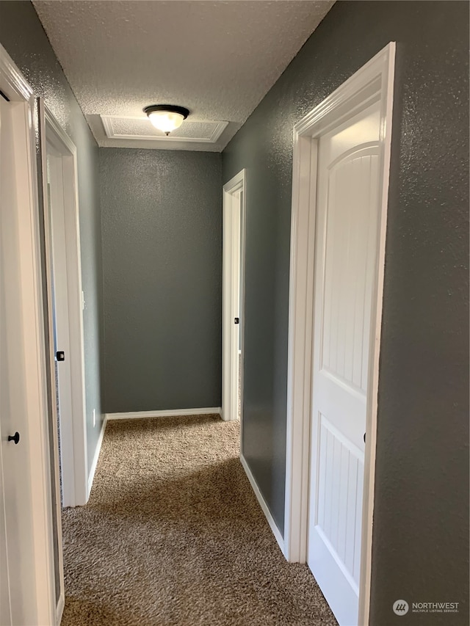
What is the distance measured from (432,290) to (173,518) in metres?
2.11

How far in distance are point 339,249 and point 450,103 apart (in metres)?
0.84

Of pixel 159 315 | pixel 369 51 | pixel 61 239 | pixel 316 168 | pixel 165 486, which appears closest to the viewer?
pixel 369 51

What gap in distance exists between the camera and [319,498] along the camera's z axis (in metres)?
2.05

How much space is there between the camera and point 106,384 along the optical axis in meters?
4.01

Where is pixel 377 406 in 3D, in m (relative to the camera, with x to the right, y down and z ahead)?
(0.42, 0.27, 1.33)

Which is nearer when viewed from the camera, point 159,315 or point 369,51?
point 369,51

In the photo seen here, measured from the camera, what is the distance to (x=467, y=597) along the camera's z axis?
0.95 metres

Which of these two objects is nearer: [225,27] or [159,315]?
[225,27]

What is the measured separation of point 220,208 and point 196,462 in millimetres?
2166

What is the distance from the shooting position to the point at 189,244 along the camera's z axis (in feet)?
13.2

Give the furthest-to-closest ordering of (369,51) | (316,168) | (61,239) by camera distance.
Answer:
(61,239) → (316,168) → (369,51)

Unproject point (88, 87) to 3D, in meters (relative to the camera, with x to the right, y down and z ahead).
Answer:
(-0.77, -1.18, 2.37)

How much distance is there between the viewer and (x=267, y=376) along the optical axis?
2.59 m

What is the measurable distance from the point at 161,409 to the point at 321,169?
2.88 meters

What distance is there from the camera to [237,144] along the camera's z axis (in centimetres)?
332

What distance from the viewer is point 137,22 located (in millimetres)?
1673

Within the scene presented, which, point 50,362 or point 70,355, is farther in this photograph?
point 70,355

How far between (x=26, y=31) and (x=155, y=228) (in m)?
2.45

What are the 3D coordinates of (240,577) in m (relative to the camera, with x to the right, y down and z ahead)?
(0.03, 1.23, 2.10)

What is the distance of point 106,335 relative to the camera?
398cm

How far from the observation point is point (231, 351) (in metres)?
4.08

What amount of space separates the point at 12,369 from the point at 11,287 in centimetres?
27
